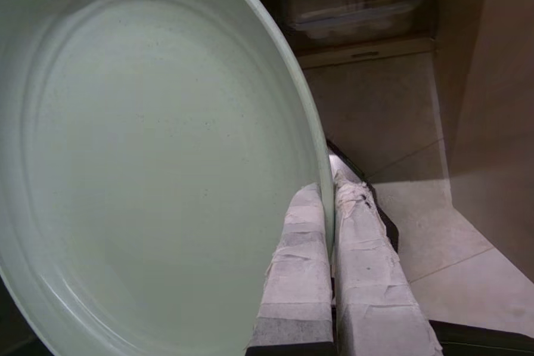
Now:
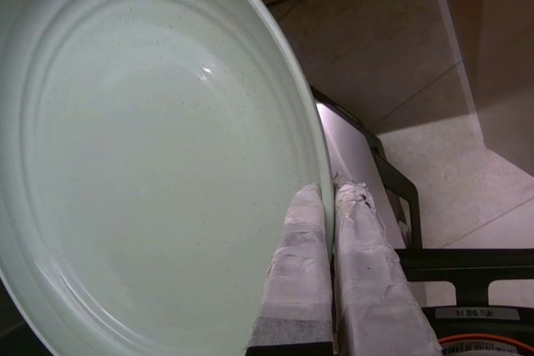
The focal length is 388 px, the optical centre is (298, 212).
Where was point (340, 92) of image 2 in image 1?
[347, 147]
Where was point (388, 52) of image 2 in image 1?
[388, 122]
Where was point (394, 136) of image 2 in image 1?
[384, 187]
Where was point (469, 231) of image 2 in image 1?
[433, 271]
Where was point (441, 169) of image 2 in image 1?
[417, 218]
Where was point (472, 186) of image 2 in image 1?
[440, 235]
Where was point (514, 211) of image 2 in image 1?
[469, 260]
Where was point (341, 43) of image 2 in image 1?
[352, 108]
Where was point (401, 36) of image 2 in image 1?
[399, 112]
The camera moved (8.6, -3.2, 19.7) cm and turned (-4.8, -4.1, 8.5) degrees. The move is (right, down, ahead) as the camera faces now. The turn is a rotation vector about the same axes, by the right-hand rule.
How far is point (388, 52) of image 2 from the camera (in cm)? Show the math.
Match in image 1: (388, 122)
Lens distortion: small
With the camera's turn undone = (388, 122) rotated by (4.8, 4.1, -8.5) degrees = (403, 70)
Shift in y = 70 − 52 = 18 px
Pixels from centre = 70 − 212 = -142 px
Depth = (focal length × move down − pixels from centre × move ahead) ÷ shift = (388 × (-3.2) − (-142) × 19.7) ÷ 18 = (-1241.6 − (-2797.4)) ÷ 18 = 1555.8 ÷ 18 = 86.4 cm
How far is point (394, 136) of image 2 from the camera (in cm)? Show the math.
Match in image 1: (384, 187)
Lens distortion: small
With the camera's turn undone = (384, 187) rotated by (4.8, 4.1, -8.5) degrees = (407, 138)
Shift in x = 407 − 394 = 13 px
Pixels from centre = 407 − 298 = 109 px
Depth = (focal length × move right − pixels from centre × move ahead) ÷ shift = (388 × 8.6 − 109 × 19.7) ÷ 13 = (3336.8 − 2147.3) ÷ 13 = 1189.5 ÷ 13 = 91.5 cm
